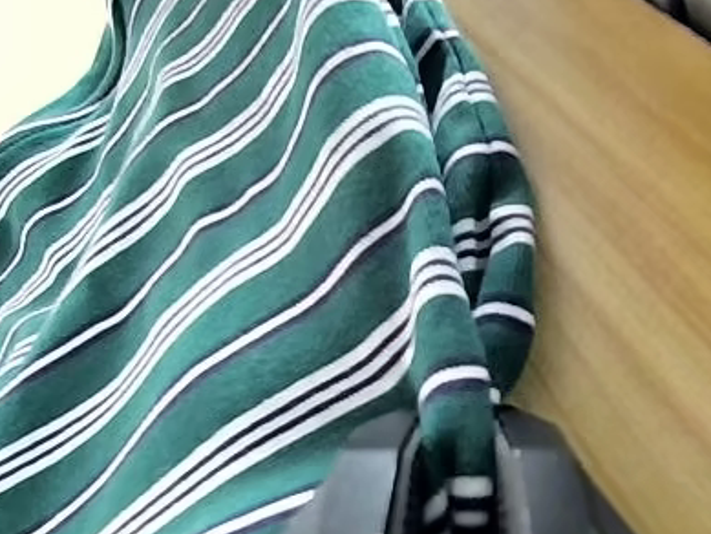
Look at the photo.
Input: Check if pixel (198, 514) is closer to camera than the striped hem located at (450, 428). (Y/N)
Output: N
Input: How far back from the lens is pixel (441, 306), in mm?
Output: ~88mm
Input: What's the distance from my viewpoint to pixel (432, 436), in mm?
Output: ~78mm
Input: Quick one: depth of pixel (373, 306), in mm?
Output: ~101mm
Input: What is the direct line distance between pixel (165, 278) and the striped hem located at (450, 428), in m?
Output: ~0.097m
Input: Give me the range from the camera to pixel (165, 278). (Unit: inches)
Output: ~5.9in
